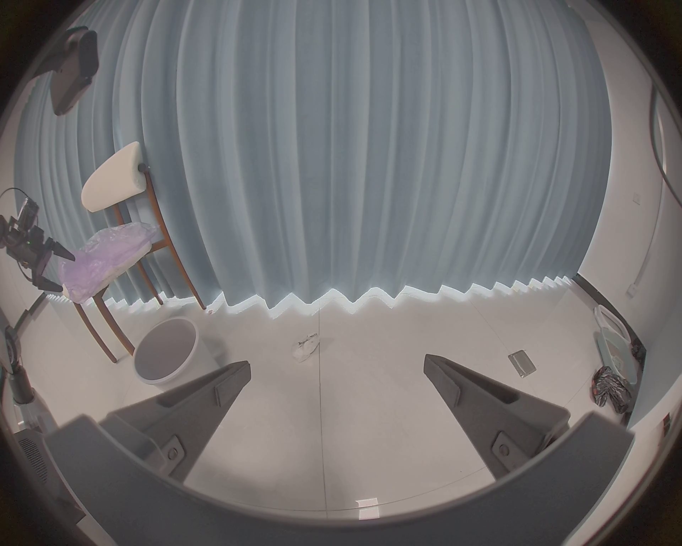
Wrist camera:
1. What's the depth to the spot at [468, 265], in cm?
79.1 cm.
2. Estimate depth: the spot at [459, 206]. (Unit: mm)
It's 625 mm away.
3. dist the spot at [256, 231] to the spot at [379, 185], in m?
I get 0.453 m.
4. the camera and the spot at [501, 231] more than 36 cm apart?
yes
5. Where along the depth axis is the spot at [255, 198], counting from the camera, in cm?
The spot at [255, 198] sits about 56.6 cm away.
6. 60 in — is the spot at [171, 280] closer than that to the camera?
yes
